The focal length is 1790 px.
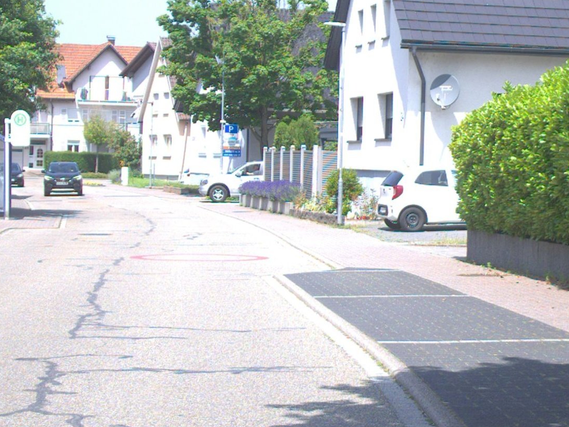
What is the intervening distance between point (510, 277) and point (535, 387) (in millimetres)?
12433

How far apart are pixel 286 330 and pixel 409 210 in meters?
23.5

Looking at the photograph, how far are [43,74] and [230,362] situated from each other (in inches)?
1483

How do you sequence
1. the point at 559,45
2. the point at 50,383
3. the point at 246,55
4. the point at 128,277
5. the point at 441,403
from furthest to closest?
1. the point at 246,55
2. the point at 559,45
3. the point at 128,277
4. the point at 50,383
5. the point at 441,403

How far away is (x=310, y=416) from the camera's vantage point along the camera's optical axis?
11.4 meters

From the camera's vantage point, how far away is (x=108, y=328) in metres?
17.4

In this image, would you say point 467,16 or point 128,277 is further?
point 467,16

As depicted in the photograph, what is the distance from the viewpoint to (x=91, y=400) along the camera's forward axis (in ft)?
39.8

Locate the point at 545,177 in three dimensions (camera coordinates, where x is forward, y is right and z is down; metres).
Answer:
(24.13, 3.53, -0.48)

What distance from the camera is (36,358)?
14807 mm

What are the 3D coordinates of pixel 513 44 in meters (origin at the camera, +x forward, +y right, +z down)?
(43.24, 5.56, -4.06)

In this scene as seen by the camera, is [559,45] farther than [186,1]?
No

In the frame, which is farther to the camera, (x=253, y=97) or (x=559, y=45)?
(x=253, y=97)

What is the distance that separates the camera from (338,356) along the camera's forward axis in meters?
14.9

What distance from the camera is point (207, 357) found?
14814 mm

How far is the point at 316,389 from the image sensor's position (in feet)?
42.2

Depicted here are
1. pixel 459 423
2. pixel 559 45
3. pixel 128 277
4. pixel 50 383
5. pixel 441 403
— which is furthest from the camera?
pixel 559 45

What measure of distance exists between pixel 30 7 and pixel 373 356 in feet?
129

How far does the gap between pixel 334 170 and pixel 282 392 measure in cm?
4084

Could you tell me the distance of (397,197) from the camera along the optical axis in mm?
41723

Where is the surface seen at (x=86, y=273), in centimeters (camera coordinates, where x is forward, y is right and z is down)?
(2644, -291, 87)

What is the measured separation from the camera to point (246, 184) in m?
73.1

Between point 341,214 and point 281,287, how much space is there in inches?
899
